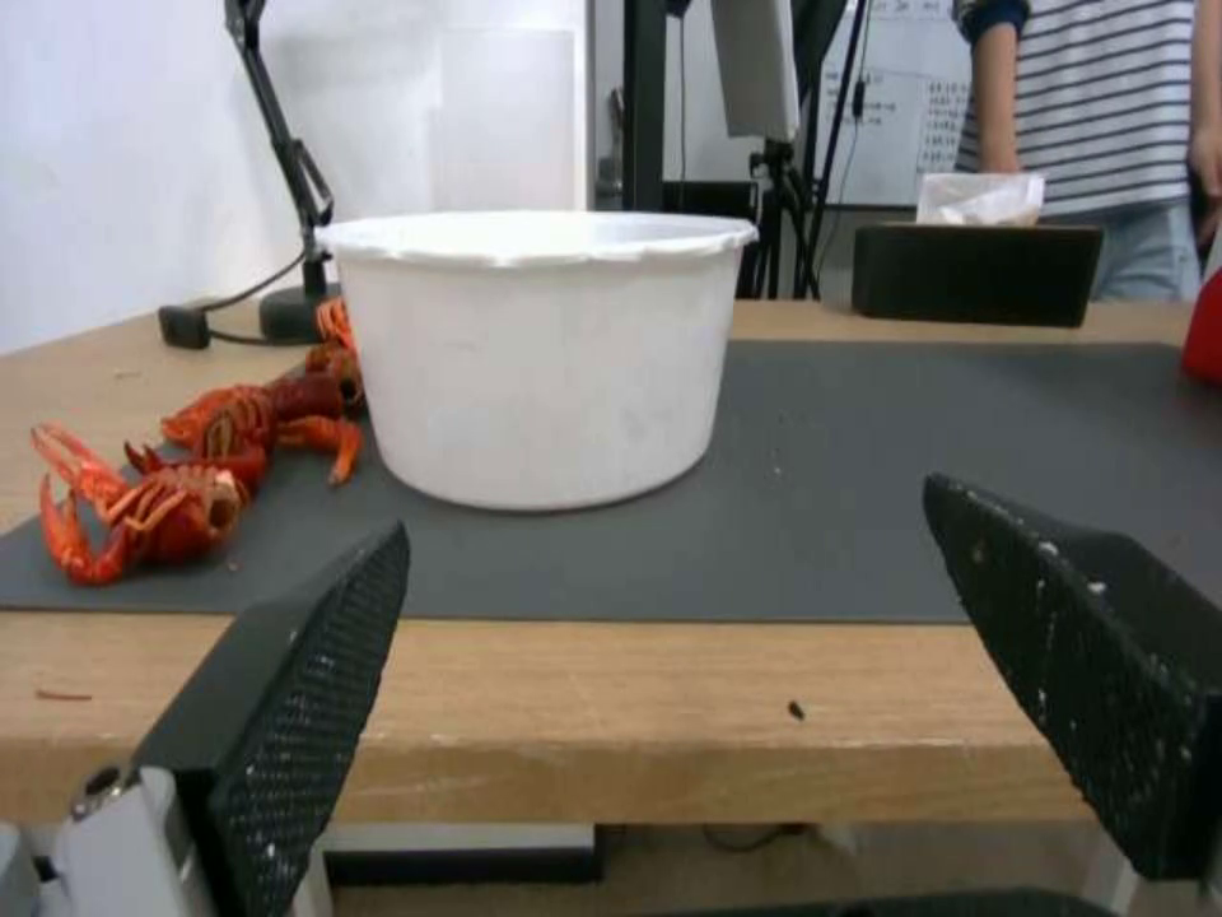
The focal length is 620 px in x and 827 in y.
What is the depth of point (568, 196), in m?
0.726
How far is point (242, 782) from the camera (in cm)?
6.7
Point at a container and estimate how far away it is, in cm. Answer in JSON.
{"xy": [541, 348], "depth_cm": 24.5}
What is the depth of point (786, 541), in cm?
25.9
